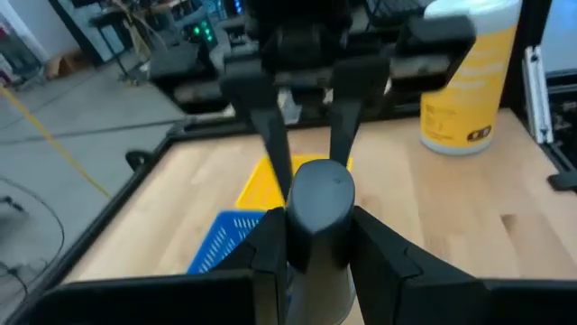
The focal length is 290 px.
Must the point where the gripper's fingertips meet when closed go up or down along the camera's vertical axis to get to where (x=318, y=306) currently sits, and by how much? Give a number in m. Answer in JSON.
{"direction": "down", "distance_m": 0.032}

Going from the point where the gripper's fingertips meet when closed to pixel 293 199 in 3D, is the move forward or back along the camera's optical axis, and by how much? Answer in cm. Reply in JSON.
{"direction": "back", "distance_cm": 1.9}

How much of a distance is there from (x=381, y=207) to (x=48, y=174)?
3353mm

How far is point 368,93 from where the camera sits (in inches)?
6.51

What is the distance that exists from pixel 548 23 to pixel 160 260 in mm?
769

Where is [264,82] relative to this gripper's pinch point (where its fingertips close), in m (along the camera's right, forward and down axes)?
(-0.024, 0.049, -0.064)

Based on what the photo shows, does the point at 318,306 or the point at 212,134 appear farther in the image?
the point at 212,134

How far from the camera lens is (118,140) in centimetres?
297.2

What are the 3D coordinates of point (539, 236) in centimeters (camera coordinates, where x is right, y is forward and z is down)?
(28.1, 32.7, 8.1)

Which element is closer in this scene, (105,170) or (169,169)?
(169,169)

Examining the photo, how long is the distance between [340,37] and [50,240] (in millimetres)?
2477

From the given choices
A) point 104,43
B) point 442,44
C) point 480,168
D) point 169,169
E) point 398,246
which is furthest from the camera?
point 104,43

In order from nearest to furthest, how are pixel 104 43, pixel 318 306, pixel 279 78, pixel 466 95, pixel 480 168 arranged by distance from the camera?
pixel 318 306 → pixel 279 78 → pixel 466 95 → pixel 480 168 → pixel 104 43

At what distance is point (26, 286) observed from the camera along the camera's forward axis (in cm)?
164.4

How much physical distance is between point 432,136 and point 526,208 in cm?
16.0

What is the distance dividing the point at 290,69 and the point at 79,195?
2.721 meters

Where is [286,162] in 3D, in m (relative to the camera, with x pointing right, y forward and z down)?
(-0.002, 0.157, -0.001)

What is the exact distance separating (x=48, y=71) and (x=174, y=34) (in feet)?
8.437

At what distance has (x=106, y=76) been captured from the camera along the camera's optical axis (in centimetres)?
509.9

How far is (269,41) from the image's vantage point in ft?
0.548

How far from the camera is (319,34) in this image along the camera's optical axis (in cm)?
16.2

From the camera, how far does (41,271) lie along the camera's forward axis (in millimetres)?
1716

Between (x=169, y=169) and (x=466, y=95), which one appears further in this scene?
(x=169, y=169)

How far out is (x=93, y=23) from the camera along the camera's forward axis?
3.971 m

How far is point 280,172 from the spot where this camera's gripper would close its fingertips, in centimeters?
5.2

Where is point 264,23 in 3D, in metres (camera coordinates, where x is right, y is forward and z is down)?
(-0.015, 0.164, -0.080)

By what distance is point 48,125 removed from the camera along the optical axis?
151.72 inches
